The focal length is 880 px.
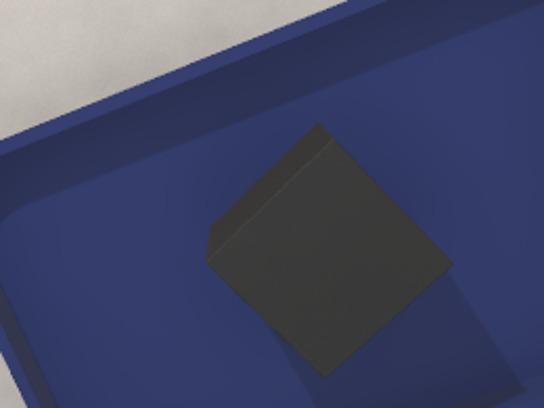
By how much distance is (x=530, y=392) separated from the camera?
0.348 m

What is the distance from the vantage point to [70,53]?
1.086ft

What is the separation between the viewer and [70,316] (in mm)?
346

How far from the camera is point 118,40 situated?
1.086ft

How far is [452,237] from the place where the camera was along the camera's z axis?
1.136ft

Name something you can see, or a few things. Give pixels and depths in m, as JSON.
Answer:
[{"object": "block", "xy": [323, 252], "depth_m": 0.287}, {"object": "tray", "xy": [444, 128], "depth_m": 0.338}]

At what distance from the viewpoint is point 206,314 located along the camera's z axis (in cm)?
34.8
